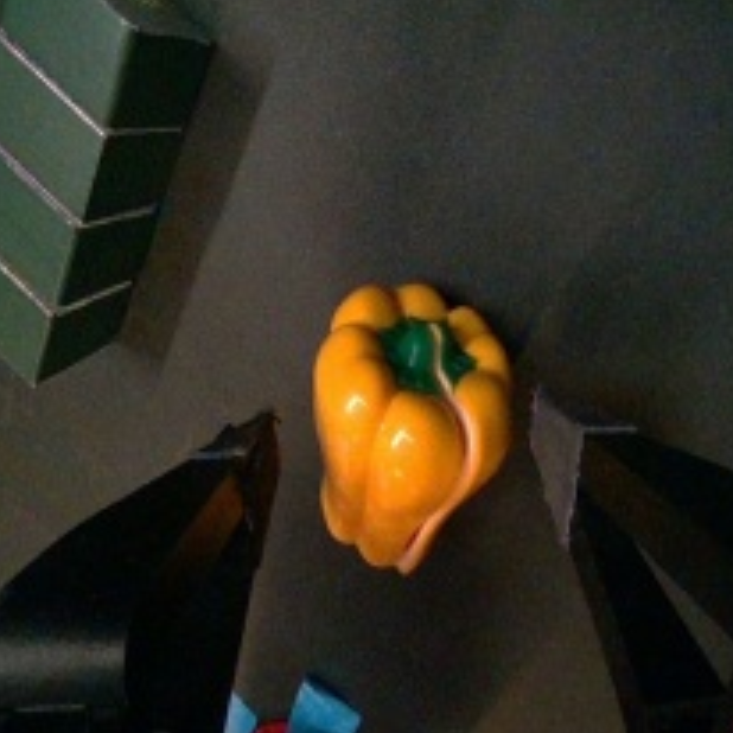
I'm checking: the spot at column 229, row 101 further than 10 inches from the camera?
No.

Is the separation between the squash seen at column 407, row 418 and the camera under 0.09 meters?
No.

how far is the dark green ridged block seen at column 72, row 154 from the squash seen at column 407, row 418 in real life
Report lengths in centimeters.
Around 9.6 centimeters.

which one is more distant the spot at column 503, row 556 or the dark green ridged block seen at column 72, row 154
The spot at column 503, row 556.

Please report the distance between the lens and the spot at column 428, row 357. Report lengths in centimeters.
Around 13.4 centimeters.

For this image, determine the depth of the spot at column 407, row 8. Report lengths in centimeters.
Around 14.7 centimeters.

